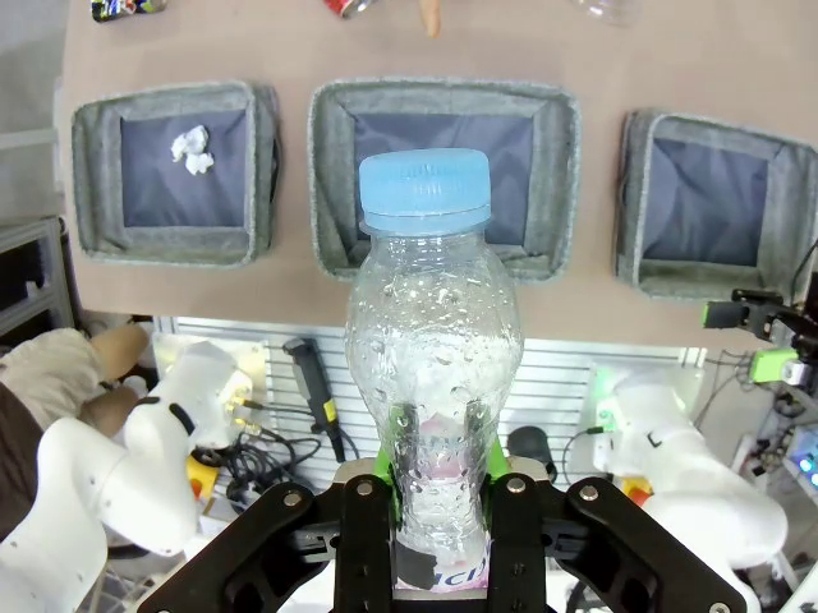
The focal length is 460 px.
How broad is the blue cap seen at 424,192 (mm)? 19
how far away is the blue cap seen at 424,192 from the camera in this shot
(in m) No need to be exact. 0.09
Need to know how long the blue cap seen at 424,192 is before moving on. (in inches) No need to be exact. 1
